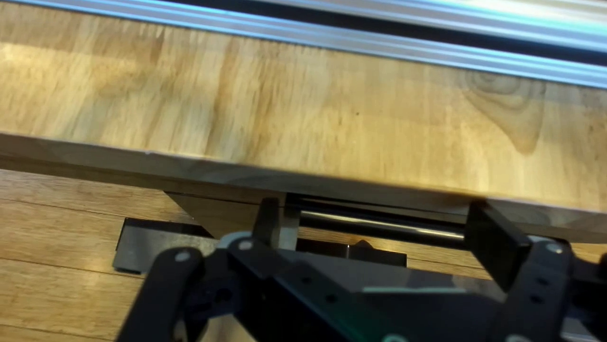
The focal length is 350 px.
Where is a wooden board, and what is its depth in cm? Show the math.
Location: (154, 100)
Edge pixels: (291, 190), (312, 48)
Apparent size = sqrt((312 - 291)^2 + (190 - 48)^2) = 144 px
Physical size ≈ 7.0 cm
Depth = focal length * physical size / apparent size = 350 * 7.0 / 144 = 17.0 cm
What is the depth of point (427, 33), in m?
0.153
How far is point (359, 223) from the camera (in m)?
0.199
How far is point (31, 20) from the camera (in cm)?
16.7
